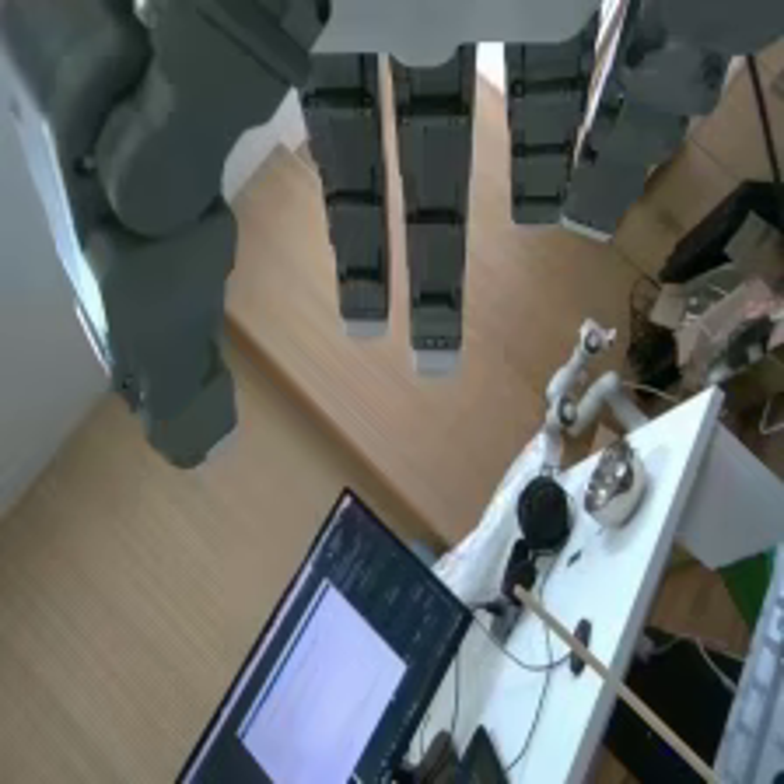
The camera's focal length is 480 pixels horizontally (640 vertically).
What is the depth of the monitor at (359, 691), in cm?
88.2
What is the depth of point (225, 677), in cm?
244.7
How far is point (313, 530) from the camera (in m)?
2.67
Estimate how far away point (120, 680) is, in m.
2.41
